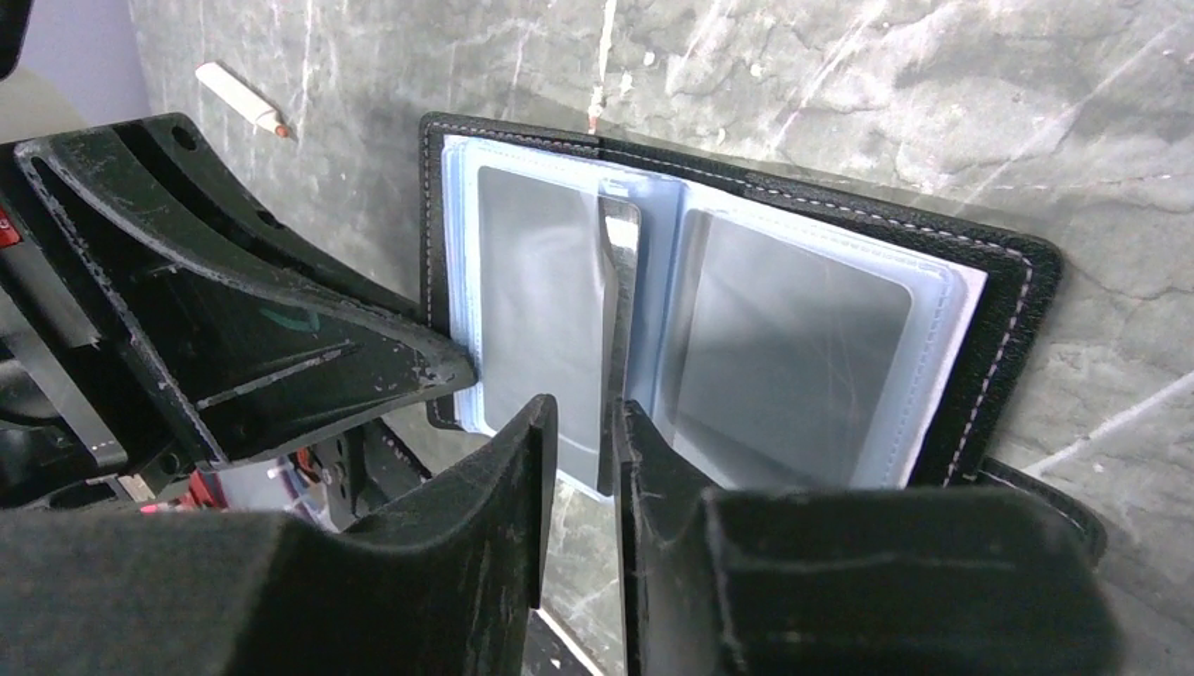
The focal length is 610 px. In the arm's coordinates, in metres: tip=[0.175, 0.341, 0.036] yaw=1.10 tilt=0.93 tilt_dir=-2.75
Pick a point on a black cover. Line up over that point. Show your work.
Black cover: at (1017, 259)
Where the gripper would land: (658, 381)
Error right in the image ≈ 0.078 m
Error up in the image ≈ 0.045 m
Image right, in the arm's axes = (cos(yaw), sin(yaw)) = (cos(1.10), sin(1.10)) = (0.454, 0.891)
Image up, in the arm's axes = (-sin(yaw), cos(yaw)) = (-0.891, 0.454)
Move = error right * image right + error up * image up = 0.078 * (0.454, 0.891) + 0.045 * (-0.891, 0.454) = (-0.005, 0.090) m
Target = tip + move = (0.175, 0.341) + (-0.005, 0.090) = (0.170, 0.431) m
Distance to move = sqrt((-0.005)^2 + 0.090^2) = 0.090 m
Lined up already (within 0.02 m)? 0.090 >= 0.02, so no
